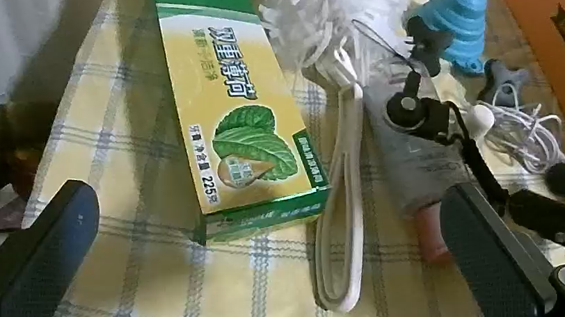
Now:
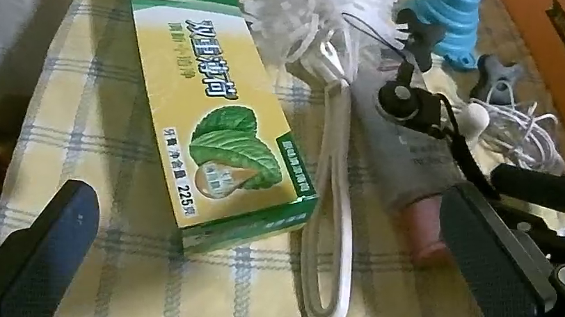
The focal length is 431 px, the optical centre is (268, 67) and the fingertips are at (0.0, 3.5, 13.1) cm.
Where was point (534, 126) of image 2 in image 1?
[538, 127]
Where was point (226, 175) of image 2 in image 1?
[246, 167]
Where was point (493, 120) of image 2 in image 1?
[498, 122]
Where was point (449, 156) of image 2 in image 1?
[458, 159]
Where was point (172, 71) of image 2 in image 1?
[196, 74]
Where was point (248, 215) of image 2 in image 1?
[266, 203]
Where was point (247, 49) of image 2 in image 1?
[265, 54]
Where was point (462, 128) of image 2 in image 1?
[469, 129]
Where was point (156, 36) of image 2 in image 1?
[181, 42]
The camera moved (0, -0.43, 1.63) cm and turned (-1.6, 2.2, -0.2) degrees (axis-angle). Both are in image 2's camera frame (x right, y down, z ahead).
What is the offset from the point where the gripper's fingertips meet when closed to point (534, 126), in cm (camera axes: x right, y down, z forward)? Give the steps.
In image 1: (538, 127)
Lens distortion: too large to triangulate
Estimated depth ≈ 22.8 cm
Right of the camera ≈ 16.5 cm
Down from the camera ≈ 3.7 cm
Offset = (right, down, depth) - fingertips = (16.5, 3.7, 22.8) - (0.0, 3.5, 13.1) = (16.5, 0.2, 9.7) cm
Between the fingers? no
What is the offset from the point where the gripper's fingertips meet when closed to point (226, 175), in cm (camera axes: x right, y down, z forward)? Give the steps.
In image 1: (246, 167)
Lens distortion: small
With the camera's turn undone = (246, 167) rotated by (1.6, -2.2, 0.2) degrees = (229, 155)
Parallax in y = 155 - 175 = -20 px
Pixels from centre = 155 - 67 = 88 px
Depth = (focal length * move down - pixels from centre * move ahead) / parallax = (431 * (-0.43) - 88 * 1.63) / (-20) = (-185.33 - 143.44) / (-20) = -328.77 / (-20) = 16.4 cm
Right of the camera = (x - centre x) * depth / focal length = (226 - 268) * 16.4 / 431 = -1.6 cm
Down from the camera = (y - centre y) * depth / focal length = (175 - 67) * 16.4 / 431 = 4.1 cm
Offset = (right, down, depth) - fingertips = (-1.6, 4.1, 16.4) - (0.0, 3.5, 13.1) = (-1.6, 0.6, 3.3) cm
Between the fingers? no
